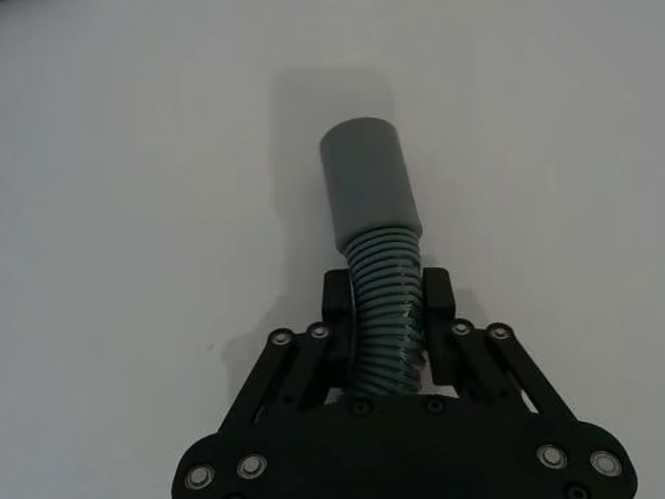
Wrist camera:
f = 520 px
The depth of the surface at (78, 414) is 18cm.
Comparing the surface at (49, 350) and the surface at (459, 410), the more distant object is the surface at (49, 350).
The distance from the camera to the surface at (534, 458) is 10cm.
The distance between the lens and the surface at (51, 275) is 20cm.
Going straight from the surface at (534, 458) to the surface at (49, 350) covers 16cm.
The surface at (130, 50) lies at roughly 23cm from the camera.
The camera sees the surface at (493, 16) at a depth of 22cm.
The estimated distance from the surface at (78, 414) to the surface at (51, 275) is 5cm.
